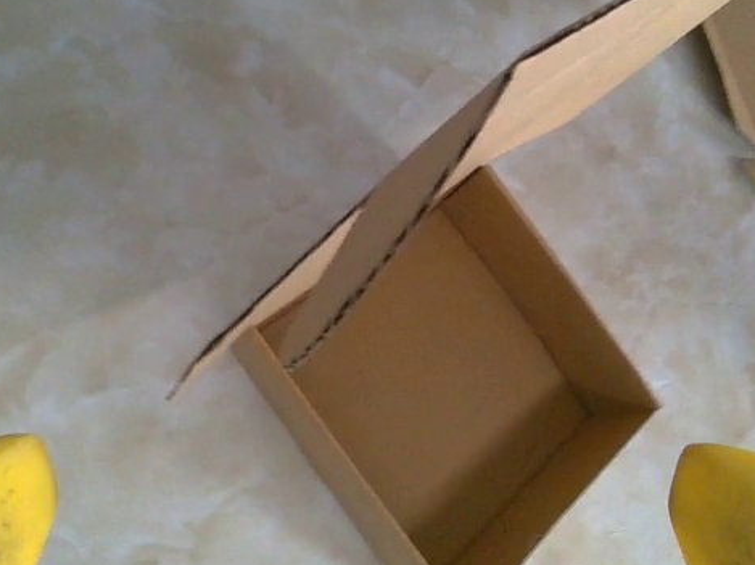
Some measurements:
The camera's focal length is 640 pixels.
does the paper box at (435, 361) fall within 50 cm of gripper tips yes
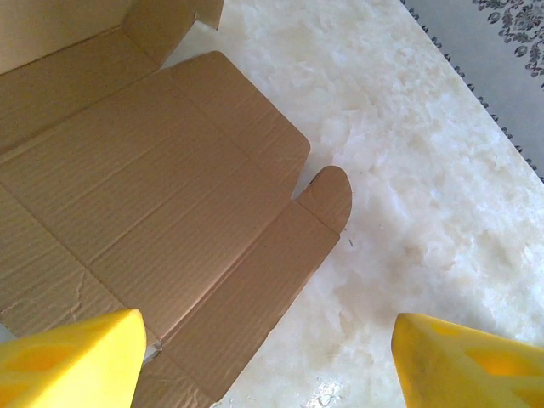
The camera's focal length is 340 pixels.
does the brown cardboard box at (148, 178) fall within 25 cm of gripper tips yes
